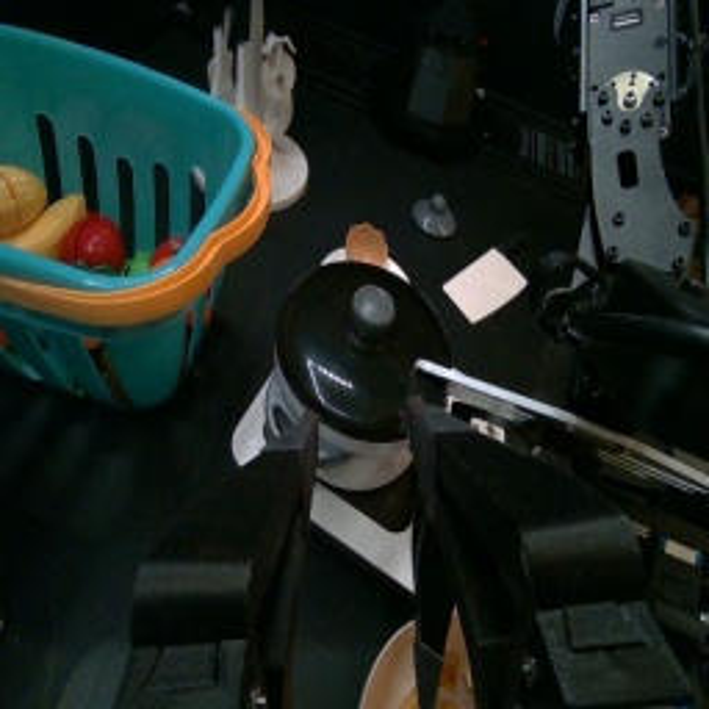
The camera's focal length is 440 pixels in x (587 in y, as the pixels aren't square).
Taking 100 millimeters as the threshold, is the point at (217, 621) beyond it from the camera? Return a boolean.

False

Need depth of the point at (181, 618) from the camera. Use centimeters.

7 centimeters.

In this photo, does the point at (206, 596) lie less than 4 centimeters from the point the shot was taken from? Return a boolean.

False

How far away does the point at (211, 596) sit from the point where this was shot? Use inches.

3 inches.

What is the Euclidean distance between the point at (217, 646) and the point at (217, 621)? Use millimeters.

3 millimeters.

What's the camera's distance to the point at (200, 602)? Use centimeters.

7 centimeters.

